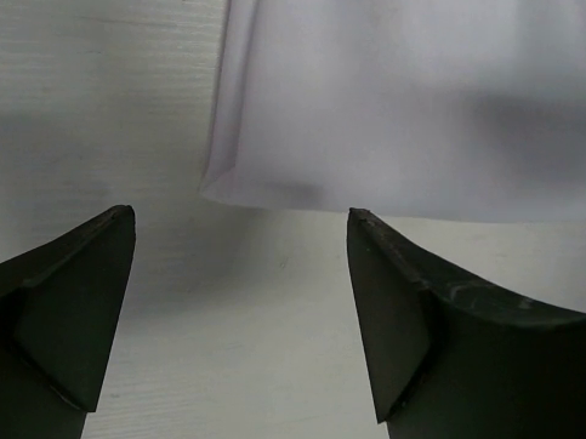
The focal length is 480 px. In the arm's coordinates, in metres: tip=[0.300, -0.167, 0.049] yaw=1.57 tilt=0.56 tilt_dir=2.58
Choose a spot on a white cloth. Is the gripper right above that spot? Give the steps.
White cloth: at (438, 51)
Going straight down, the gripper lands at: (212, 173)
Offset right in the picture: about 0.090 m
Offset up in the picture: about 0.041 m
Picture right, in the arm's axes = (cos(yaw), sin(yaw)) = (cos(1.57), sin(1.57)) = (0.001, 1.000)
Picture up, in the arm's axes = (-sin(yaw), cos(yaw)) = (-1.000, 0.001)
Move = offset right * picture right + offset up * picture up = 0.090 * (0.001, 1.000) + 0.041 * (-1.000, 0.001) = (-0.041, 0.090) m
Target = tip + move = (0.300, -0.167) + (-0.041, 0.090) = (0.259, -0.077) m
Length of the move = sqrt((-0.041)^2 + 0.090^2) = 0.099 m
Lined up (within 0.02 m)? 0.099 >= 0.02, so no
